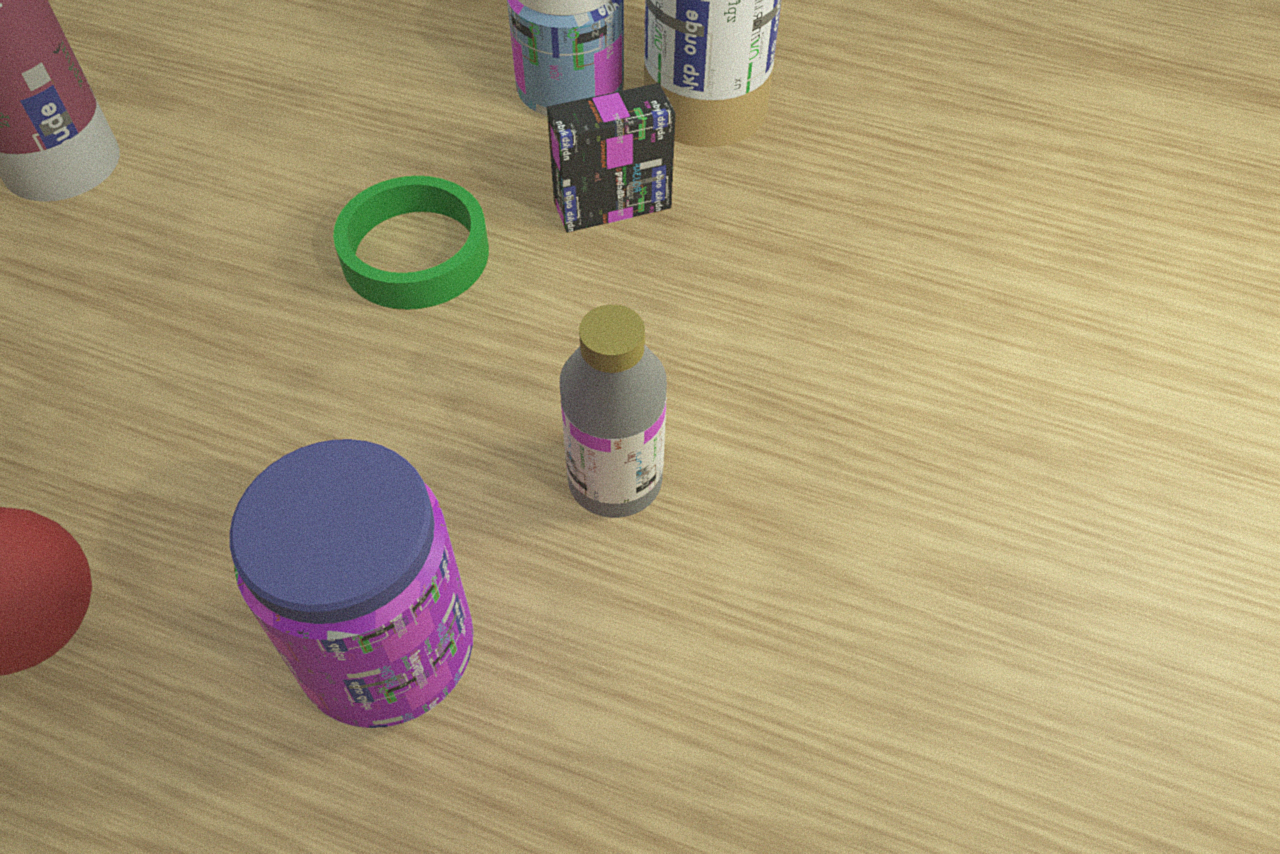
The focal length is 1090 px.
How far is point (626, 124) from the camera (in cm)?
64.9
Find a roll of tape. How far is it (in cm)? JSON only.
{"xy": [406, 202], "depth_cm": 70.7}
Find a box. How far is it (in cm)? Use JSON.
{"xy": [612, 156], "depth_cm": 66.6}
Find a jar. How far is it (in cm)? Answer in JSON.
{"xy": [354, 580], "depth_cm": 42.2}
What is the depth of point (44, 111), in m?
0.67
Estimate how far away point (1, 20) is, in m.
0.62
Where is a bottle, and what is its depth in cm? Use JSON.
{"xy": [613, 414], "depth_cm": 51.1}
